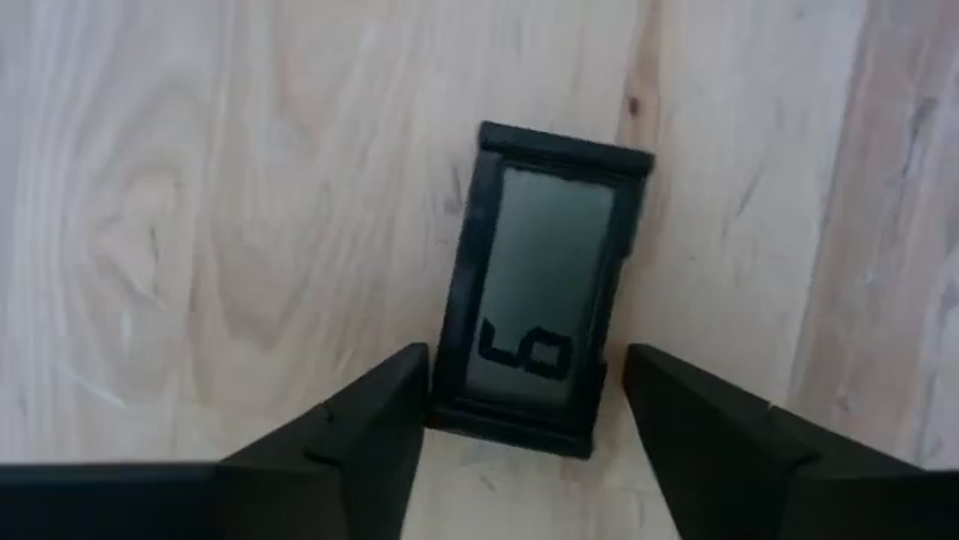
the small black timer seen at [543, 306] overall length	0.055 m
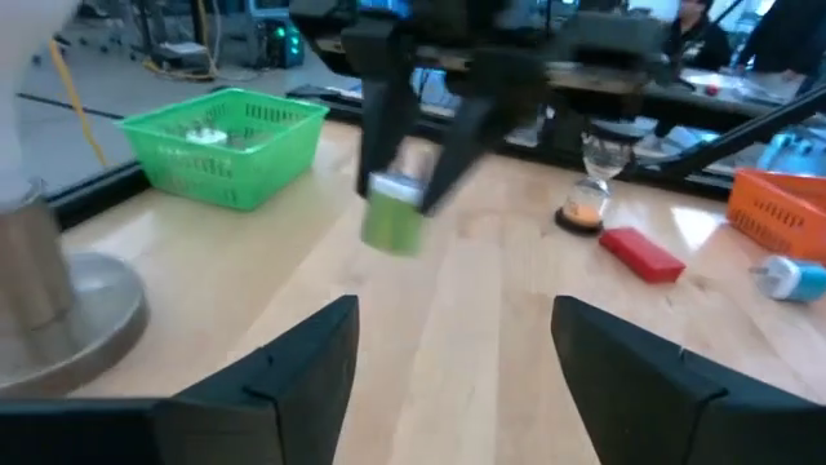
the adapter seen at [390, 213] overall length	0.040 m
